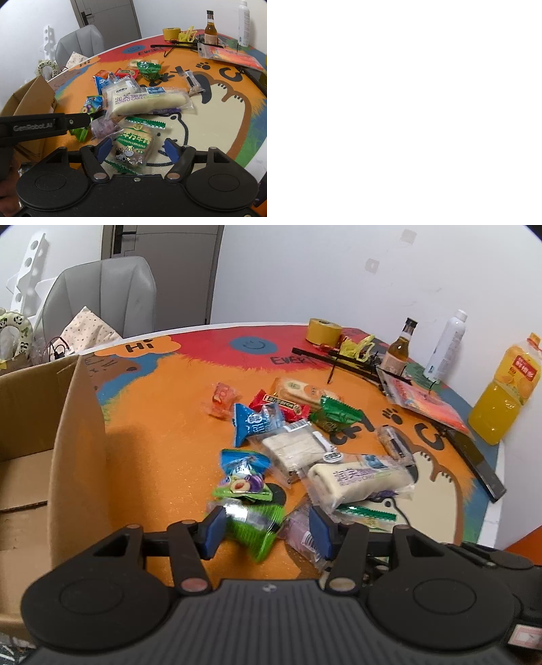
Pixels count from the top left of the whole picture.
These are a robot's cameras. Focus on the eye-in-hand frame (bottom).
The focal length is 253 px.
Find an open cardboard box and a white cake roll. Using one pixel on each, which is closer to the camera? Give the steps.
Open cardboard box: at (78, 445), depth ≈ 13.2 cm
White cake roll: at (358, 482), depth ≈ 20.5 cm
Comparison: 13.2 < 20.5
Answer: open cardboard box
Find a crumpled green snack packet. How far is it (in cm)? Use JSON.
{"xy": [252, 528], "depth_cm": 17.4}
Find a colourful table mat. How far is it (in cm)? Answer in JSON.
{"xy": [162, 435], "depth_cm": 25.7}
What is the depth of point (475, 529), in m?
0.24
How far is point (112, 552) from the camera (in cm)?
7.6
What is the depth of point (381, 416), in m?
0.38
